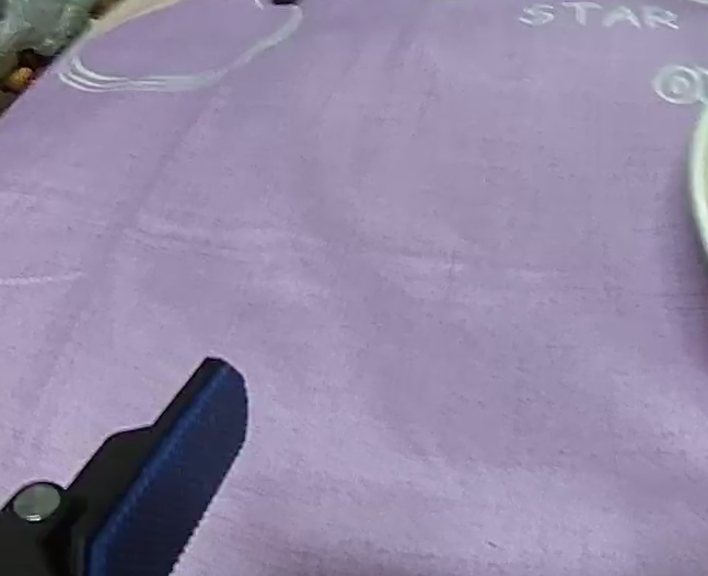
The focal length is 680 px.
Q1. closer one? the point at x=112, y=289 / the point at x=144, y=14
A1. point at x=112, y=289

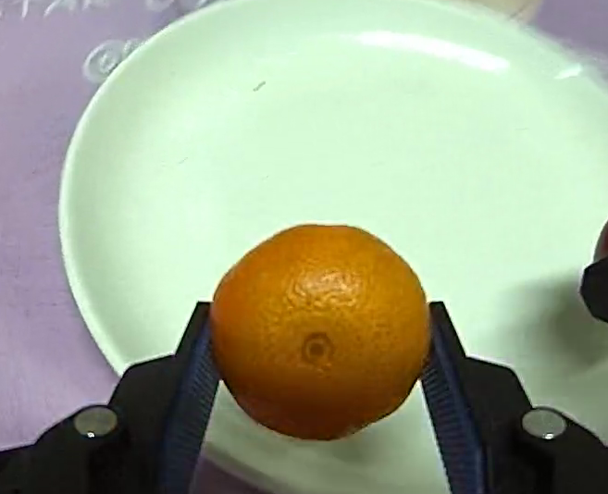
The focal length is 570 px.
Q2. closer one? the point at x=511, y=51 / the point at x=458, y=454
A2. point at x=458, y=454

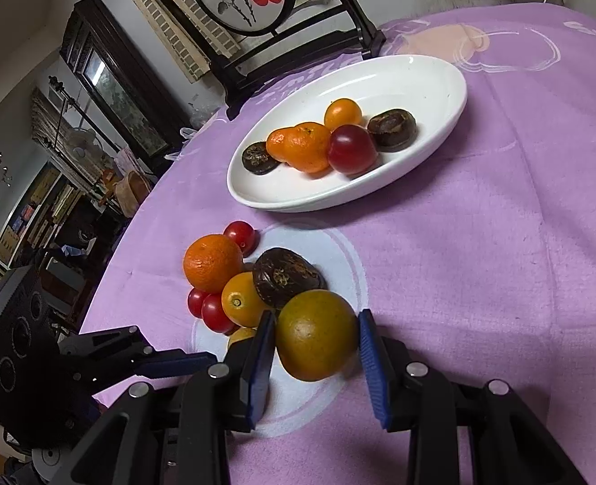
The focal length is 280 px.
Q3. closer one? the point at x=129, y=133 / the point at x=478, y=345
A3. point at x=478, y=345

